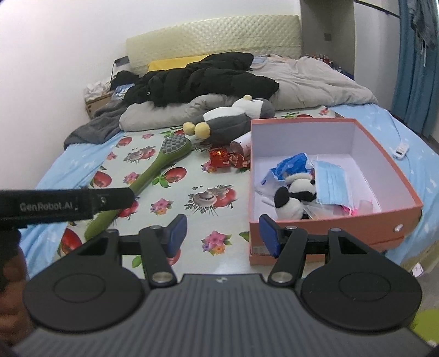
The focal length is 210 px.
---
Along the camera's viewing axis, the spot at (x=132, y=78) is 69.8 inches out.
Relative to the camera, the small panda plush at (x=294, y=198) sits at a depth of 14.6 inches.
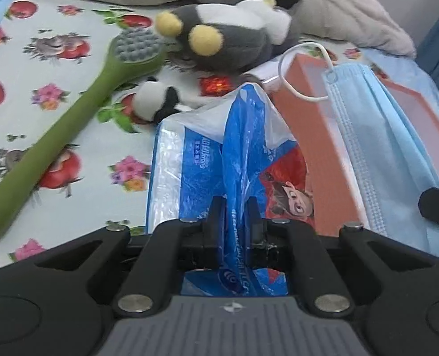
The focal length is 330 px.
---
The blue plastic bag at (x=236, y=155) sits 6.0 inches from the camera.
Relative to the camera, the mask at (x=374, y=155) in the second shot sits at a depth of 8.0 inches.
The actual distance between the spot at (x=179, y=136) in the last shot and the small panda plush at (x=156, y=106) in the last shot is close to 11.9 inches.
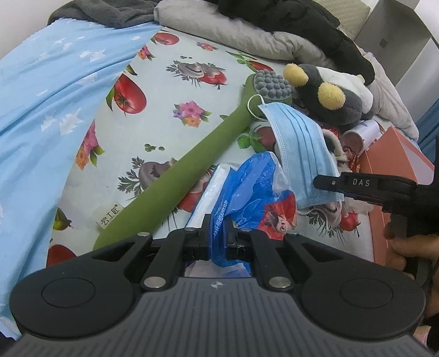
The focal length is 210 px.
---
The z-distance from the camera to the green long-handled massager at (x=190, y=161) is 9.5 inches.
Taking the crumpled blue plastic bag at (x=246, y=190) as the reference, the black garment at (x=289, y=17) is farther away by 12.8 inches.
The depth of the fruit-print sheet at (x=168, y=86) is 13.3 inches.
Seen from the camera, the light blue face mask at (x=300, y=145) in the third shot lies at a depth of 10.6 inches.
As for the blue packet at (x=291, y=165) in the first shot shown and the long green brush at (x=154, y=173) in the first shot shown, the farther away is the long green brush.
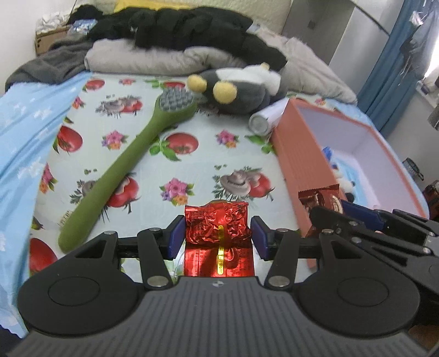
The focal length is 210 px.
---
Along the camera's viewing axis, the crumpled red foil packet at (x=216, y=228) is 5.5 inches out.
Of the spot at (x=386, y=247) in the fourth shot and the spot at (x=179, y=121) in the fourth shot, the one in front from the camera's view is the spot at (x=386, y=247) in the fourth shot.
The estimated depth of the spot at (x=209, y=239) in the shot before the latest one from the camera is 4.0 inches.
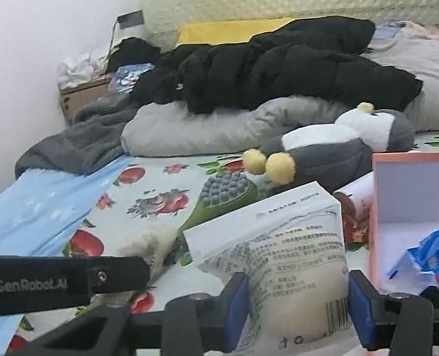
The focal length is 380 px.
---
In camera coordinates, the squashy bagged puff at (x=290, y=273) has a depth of 5.8 inches.
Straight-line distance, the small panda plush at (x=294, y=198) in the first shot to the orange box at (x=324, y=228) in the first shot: 5.0 inches.
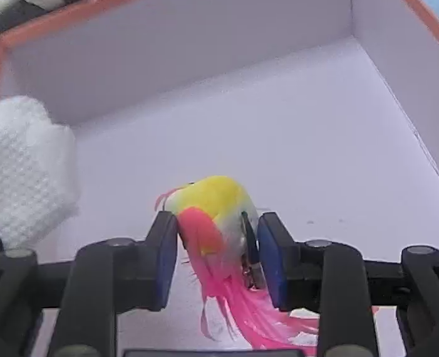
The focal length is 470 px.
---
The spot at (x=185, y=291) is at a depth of 12.0 inches.
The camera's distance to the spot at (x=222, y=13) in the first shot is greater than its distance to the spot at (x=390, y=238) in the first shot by 54.4 inches.
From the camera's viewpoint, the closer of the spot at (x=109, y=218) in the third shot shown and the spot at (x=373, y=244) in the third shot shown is the spot at (x=109, y=218) in the third shot shown.
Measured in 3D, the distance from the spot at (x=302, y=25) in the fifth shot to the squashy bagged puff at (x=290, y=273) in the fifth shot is 43.6 inches.
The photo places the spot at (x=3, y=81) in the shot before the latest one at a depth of 62.1 inches.
